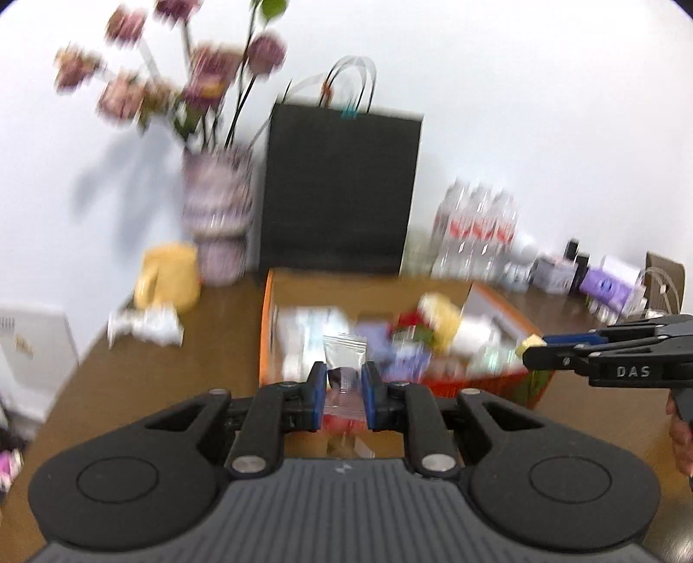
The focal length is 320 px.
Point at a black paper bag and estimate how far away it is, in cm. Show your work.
Location: (342, 191)
Endpoints: (261, 184), (411, 203)
Apparent span = √((411 − 261)² + (203 − 184)²) = 151 px
Physical span ≈ 25.8 cm
Distance = focal length × physical span ÷ apparent span = 320 × 25.8 ÷ 151 = 54.7 cm
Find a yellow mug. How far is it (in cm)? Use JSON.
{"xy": [171, 277], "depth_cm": 43.7}
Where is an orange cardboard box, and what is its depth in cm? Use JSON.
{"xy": [265, 329], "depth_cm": 31.4}
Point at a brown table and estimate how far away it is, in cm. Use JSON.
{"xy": [173, 381], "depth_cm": 32.0}
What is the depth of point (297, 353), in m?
0.36
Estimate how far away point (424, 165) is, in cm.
64.0
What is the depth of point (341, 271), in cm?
58.3
